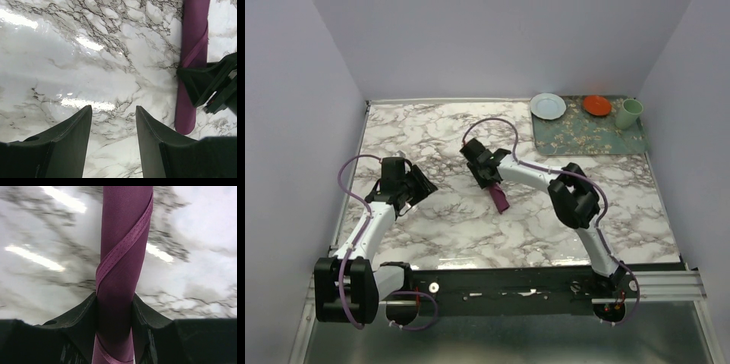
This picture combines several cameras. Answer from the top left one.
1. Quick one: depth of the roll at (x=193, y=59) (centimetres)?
27.0
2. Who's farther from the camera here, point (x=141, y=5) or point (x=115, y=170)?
point (x=115, y=170)
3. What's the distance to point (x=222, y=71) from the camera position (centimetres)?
19.0
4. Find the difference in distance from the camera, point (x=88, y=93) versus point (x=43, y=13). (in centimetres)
5.2
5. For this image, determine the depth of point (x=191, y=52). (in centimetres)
26.6
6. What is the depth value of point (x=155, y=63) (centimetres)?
26.6
